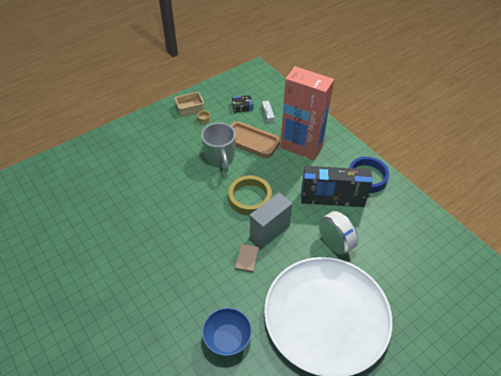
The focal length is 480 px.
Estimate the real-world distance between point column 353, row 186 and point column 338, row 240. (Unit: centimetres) 13
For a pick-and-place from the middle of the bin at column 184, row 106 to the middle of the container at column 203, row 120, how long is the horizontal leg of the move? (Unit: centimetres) 6
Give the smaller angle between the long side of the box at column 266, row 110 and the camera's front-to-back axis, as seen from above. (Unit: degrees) 12
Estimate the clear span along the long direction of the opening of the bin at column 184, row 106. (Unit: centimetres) 6
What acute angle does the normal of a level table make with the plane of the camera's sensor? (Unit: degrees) 51
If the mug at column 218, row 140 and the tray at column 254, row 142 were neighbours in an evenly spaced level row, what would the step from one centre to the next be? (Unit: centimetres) 9
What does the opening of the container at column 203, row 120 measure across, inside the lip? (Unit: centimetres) 3
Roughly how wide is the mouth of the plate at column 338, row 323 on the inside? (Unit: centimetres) 22
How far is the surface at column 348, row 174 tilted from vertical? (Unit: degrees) 90
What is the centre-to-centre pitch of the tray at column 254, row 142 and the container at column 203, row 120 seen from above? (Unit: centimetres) 14
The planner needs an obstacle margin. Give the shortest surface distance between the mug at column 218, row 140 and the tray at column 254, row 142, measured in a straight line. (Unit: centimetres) 1
